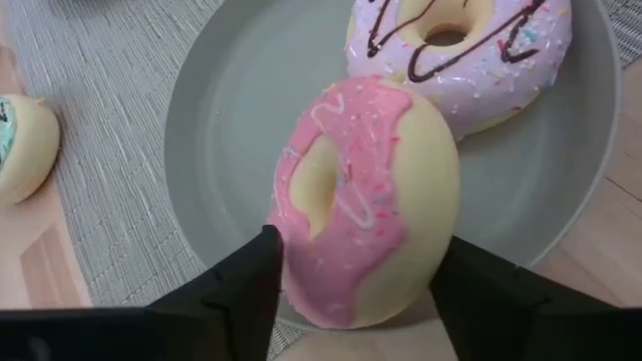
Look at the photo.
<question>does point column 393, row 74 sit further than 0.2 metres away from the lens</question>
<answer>no</answer>
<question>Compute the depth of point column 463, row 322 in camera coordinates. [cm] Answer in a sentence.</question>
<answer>From the lens, point column 463, row 322 is about 8.1 centimetres away.</answer>
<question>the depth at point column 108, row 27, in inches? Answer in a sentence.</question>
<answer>Relative to the camera, point column 108, row 27 sits at a depth of 10.0 inches.</answer>
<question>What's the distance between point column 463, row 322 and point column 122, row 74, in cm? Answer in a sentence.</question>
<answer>The direct distance between point column 463, row 322 and point column 122, row 74 works out to 26.1 centimetres.</answer>
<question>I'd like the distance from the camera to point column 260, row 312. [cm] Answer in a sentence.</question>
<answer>Measured from the camera, point column 260, row 312 is 7.9 centimetres away.</answer>
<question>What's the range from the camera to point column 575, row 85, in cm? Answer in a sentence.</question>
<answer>Looking through the camera, point column 575, row 85 is about 11.9 centimetres away.</answer>
